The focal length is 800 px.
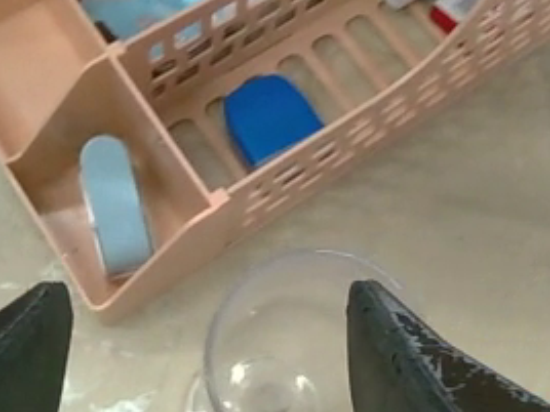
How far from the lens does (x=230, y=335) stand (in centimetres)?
39.2

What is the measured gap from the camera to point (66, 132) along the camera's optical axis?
366 millimetres

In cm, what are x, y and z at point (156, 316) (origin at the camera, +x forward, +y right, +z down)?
(39.3, -5.8, 5.4)

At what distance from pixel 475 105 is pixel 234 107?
138 mm

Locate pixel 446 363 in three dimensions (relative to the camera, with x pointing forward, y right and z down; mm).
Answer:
(103, 22, 20)

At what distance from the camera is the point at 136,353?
386mm

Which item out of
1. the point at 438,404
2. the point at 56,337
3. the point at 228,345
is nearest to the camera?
the point at 438,404

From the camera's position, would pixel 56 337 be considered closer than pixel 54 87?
Yes

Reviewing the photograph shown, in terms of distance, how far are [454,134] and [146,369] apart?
0.673ft

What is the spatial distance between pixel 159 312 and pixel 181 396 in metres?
0.04

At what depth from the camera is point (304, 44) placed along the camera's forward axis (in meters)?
0.44

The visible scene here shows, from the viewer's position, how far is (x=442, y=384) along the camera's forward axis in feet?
0.31

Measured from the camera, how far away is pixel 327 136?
13.38 inches

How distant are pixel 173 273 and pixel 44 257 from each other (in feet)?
0.23

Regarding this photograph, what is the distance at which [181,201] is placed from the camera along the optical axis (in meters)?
0.37

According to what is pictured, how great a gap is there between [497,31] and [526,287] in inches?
5.27

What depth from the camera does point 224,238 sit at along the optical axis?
0.38 m

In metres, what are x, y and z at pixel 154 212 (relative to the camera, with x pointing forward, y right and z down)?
(0.399, -0.060, 0.003)

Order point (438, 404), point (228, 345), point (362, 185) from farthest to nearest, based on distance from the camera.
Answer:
point (362, 185) > point (228, 345) > point (438, 404)

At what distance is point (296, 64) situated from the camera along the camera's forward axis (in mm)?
439

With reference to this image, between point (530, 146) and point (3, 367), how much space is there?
0.38 meters

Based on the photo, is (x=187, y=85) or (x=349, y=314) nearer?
(x=349, y=314)

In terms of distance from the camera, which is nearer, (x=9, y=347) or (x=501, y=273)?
(x=9, y=347)
